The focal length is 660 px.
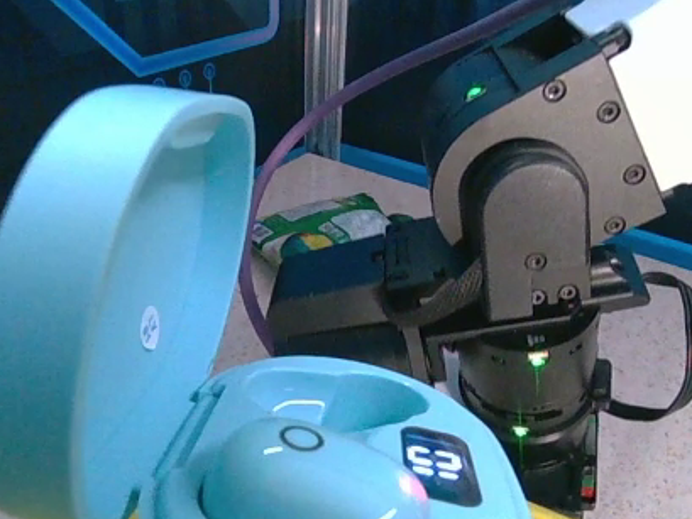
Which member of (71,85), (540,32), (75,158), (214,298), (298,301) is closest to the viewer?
(75,158)

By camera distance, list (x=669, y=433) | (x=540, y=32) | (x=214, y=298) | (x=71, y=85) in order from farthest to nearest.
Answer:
(x=71, y=85) > (x=669, y=433) > (x=540, y=32) > (x=214, y=298)

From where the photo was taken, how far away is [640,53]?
187mm

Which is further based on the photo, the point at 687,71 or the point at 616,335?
the point at 616,335

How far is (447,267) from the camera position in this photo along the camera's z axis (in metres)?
0.233

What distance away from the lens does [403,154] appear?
2.900 feet

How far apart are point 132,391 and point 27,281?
0.093 feet

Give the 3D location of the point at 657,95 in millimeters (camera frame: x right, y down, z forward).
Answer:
(89, -47, 192)

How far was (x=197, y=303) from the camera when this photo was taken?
0.296ft

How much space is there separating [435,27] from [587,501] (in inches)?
24.26

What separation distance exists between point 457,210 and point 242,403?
13.9 centimetres

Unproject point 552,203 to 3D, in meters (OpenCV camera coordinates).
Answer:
(0.059, -0.016, 0.191)

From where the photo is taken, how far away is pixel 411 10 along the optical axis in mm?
792

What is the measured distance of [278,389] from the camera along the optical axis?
0.088 metres

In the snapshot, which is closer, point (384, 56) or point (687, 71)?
point (687, 71)

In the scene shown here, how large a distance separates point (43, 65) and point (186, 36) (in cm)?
16.9

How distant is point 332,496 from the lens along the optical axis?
0.053 m

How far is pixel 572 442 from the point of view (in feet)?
0.944

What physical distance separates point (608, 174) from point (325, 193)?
0.578 meters

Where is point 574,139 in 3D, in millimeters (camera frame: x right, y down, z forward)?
(67, -35, 195)

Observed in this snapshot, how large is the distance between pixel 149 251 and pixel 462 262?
6.65 inches

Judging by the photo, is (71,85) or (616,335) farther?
(71,85)

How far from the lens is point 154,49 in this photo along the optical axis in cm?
66.0
